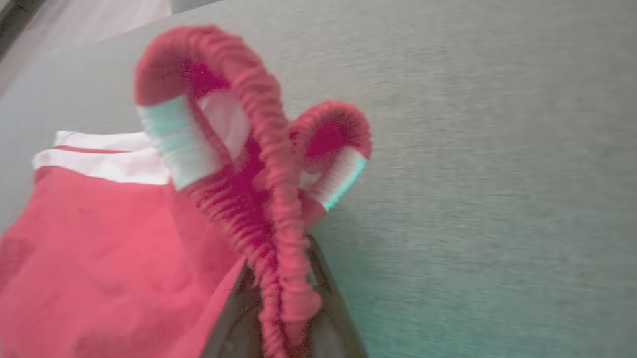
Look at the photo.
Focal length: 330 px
So how far away from us is the spot at pixel column 516, row 280 in this picture, in cm?
=> 12.9 centimeters
If I'm looking through this camera, how far away is the spot at pixel column 594, row 203, in cm?
=> 13.6 centimeters
Measure how much further back the spot at pixel column 534, row 89 is relative to the spot at pixel column 601, row 193. (in cm)
=> 3.3 centimeters
In terms of distance from the camera, does the spot at pixel column 275, row 38 exceed the spot at pixel column 580, row 85? (Y/N)
=> Y
Give me the direct distance from the spot at pixel column 594, row 203 to the spot at pixel column 601, row 193. (in cm)
=> 0.5 centimeters
10 centimeters: is the spot at pixel column 288, row 35 farther than that from the camera? (Y/N)
=> Y
What's the straight distance from the spot at pixel column 534, row 89 over to the spot at pixel column 580, row 85, in cm?
=> 1.8 centimeters
